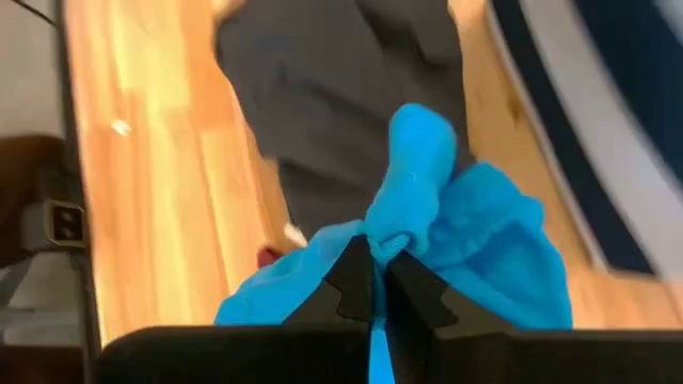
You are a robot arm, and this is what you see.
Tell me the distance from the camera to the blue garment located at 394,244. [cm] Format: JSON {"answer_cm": 9.5}
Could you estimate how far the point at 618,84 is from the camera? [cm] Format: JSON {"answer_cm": 24.1}
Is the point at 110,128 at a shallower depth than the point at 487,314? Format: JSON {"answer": false}
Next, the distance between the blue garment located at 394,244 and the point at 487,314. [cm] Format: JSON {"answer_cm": 3.6}
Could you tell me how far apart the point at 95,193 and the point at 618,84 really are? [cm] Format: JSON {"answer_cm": 50.6}
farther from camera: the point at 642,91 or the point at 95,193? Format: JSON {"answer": "point at 95,193"}
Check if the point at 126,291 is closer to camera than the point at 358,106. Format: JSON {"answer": false}
